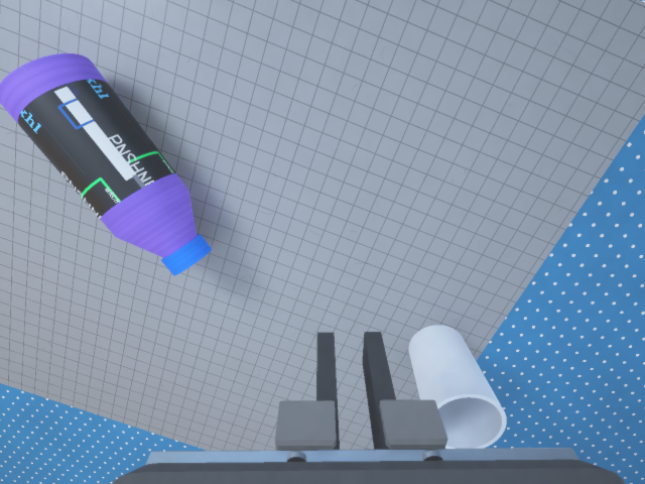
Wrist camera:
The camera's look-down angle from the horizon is 69 degrees.
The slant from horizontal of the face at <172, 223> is 54 degrees.
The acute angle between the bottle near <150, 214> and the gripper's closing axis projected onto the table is 58 degrees.
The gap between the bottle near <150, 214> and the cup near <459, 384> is 17 centimeters.
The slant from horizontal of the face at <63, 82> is 47 degrees.
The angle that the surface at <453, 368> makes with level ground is 89 degrees.
